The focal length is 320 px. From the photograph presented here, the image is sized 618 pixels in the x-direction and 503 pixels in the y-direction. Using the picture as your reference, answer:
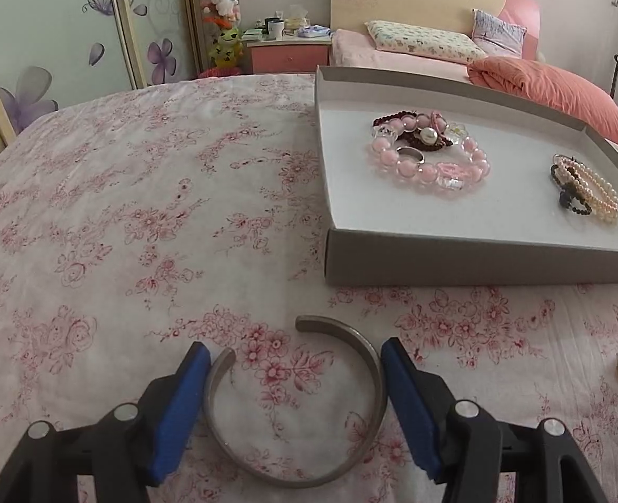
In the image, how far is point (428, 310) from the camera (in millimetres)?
137

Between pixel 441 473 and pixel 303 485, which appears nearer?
pixel 441 473

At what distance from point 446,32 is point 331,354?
215.5 centimetres

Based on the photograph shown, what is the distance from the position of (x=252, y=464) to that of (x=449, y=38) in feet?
6.773

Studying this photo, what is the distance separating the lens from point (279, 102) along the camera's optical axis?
10.88 inches

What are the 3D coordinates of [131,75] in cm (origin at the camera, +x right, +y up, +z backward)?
(-78.3, 80.5, -114.1)

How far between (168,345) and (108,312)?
0.129 ft

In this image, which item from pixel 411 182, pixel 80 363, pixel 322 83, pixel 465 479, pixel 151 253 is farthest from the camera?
pixel 322 83

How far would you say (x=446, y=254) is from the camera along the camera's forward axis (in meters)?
0.124

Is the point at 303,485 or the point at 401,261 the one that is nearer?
the point at 303,485

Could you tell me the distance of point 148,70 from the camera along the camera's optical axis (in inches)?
49.35

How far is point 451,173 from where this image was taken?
18.8 cm

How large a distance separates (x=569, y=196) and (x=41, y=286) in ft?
1.194

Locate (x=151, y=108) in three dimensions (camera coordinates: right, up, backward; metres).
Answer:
(-0.163, 0.152, -0.287)

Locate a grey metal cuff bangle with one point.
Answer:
(298, 420)

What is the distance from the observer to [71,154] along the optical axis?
0.237 metres

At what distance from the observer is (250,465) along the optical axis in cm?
9.3

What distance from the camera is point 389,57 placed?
1342mm
